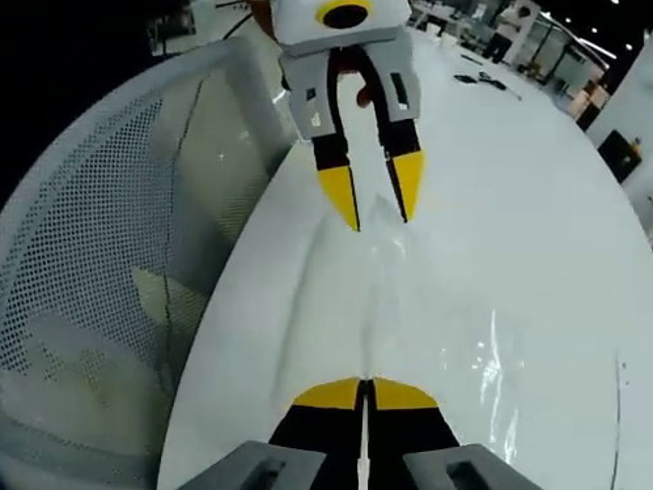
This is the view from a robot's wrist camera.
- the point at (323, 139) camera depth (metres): 0.171
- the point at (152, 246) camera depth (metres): 0.203
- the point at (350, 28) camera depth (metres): 0.120
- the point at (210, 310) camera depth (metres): 0.219
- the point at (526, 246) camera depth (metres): 0.319
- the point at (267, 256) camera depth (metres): 0.257
